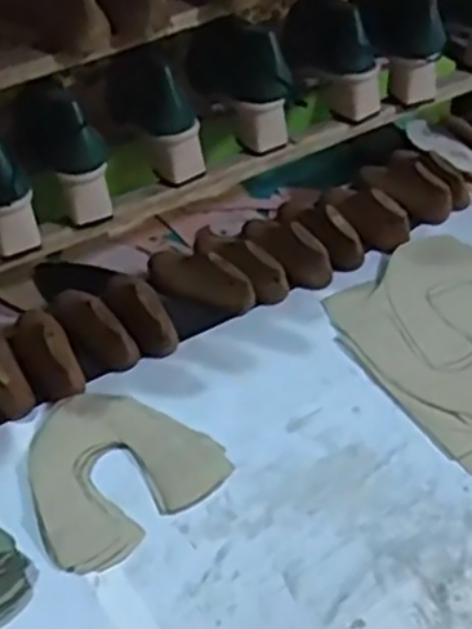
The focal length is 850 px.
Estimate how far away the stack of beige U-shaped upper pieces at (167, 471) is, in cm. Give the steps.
Opposite edges: (51, 559), (211, 437)
True span: about 18.7 cm
Apparent span = sqrt((211 - 51)^2 + (559 - 437)^2) = 201 px
Distance from the camera = focal length * true span / apparent span = 850 * 18.7 / 201 = 79.1 cm
